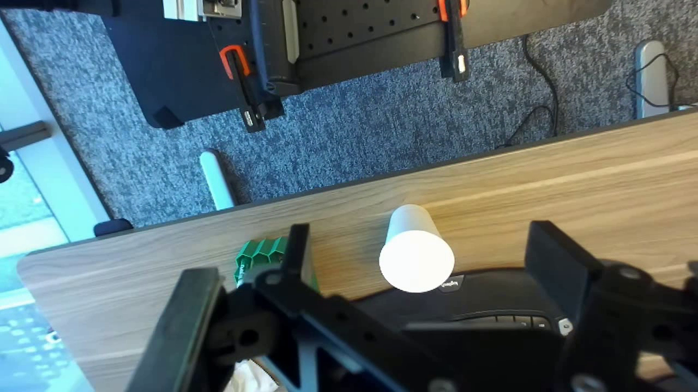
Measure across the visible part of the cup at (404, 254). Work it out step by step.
Physical size ≈ 8.7 cm
Edges: (380, 271), (439, 233)
Apparent size = √((439 − 380)² + (271 − 233)²) = 70 px
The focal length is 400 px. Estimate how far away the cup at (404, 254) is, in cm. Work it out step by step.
Depth = focal length × physical size ÷ apparent size = 400 × 8.7 ÷ 70 = 49.7 cm
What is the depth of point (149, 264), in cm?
66.4
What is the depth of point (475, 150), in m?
1.33
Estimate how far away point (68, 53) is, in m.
1.26
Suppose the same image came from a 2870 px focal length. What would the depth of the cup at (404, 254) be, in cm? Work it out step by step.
Depth = focal length × physical size ÷ apparent size = 2870 × 8.7 ÷ 70 = 356.7 cm
